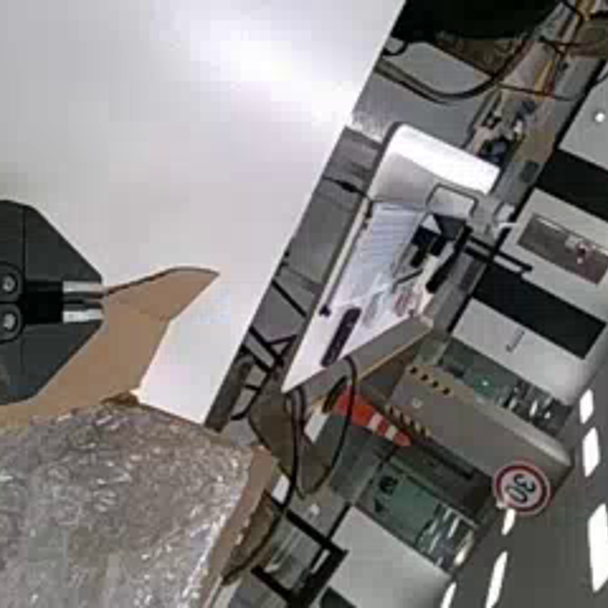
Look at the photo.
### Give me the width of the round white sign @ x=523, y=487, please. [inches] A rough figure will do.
17 inches

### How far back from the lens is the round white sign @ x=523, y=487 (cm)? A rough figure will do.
464 centimeters

